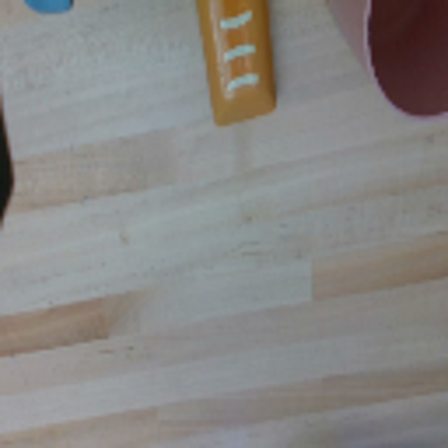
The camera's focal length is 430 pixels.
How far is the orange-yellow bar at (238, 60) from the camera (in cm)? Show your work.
Actual size ≈ 4.2 cm
Opposite edges: (209, 63), (272, 57)
Apparent size = √((272 - 209)² + (63 - 57)²) = 63 px
Depth = focal length · actual size / apparent size = 430 · 4.2 / 63 = 28.7 cm
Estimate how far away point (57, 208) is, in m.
0.34
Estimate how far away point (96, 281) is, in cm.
36.5
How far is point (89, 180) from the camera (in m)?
0.33
